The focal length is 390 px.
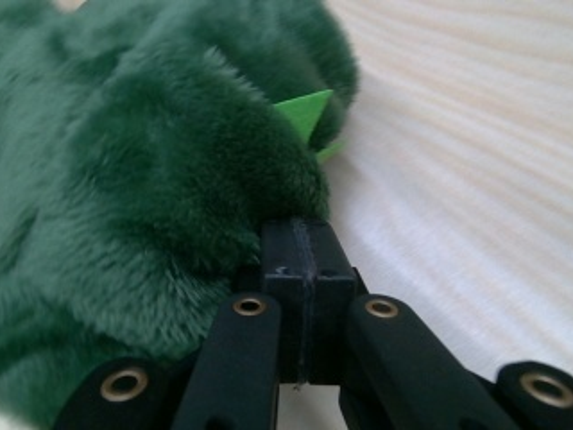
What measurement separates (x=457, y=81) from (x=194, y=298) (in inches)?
5.50

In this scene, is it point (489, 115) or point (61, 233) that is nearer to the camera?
point (61, 233)

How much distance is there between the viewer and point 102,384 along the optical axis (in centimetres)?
5.4

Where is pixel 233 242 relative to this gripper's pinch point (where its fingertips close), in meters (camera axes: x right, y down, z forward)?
(-0.011, 0.000, -0.027)

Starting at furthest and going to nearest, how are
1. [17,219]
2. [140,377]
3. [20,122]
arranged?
[20,122], [17,219], [140,377]

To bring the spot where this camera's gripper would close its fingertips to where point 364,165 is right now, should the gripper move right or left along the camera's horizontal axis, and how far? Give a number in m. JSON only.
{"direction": "right", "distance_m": 0.029}

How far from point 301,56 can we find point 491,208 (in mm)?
80

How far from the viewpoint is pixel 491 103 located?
154mm

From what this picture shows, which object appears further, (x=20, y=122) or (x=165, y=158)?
(x=20, y=122)

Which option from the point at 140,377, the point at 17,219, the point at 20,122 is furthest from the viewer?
the point at 20,122

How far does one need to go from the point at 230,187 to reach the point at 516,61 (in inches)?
5.50

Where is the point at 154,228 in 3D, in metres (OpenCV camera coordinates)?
(-0.027, 0.003, 0.077)

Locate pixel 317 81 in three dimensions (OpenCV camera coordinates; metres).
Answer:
(0.009, -0.039, 0.114)

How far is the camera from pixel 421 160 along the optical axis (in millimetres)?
146

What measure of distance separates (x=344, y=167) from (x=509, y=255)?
60 mm

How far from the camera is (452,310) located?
120 mm

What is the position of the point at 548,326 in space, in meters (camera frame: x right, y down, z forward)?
(0.073, 0.031, 0.115)

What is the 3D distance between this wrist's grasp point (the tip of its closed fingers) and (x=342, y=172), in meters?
0.05

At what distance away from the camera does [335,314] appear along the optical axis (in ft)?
0.25

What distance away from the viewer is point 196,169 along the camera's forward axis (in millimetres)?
82

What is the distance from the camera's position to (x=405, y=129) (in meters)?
0.15

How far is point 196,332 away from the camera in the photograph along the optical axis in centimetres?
7.5

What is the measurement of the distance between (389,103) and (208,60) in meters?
0.10

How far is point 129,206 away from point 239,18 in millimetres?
52

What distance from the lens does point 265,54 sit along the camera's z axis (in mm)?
96

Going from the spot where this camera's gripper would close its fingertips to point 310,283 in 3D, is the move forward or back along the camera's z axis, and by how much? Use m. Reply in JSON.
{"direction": "back", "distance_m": 0.037}

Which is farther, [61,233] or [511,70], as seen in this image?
[511,70]
